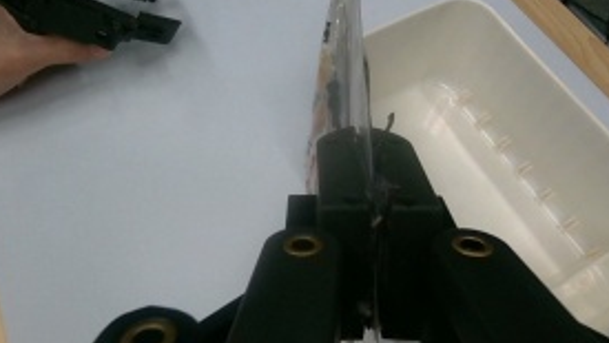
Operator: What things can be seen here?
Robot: A black gripper, a thin clear plastic-looking item, a cream tray, a white tabletop, and part of a hand by a black device.
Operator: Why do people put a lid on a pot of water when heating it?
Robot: To make it boil faster.
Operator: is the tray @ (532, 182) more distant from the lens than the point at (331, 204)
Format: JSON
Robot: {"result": true}
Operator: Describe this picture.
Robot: A black gripper is holding something thin and clear, possibly plastic packaging, over a white table beside a cream-coloured tray, with part of a hand near another black device in the corner.
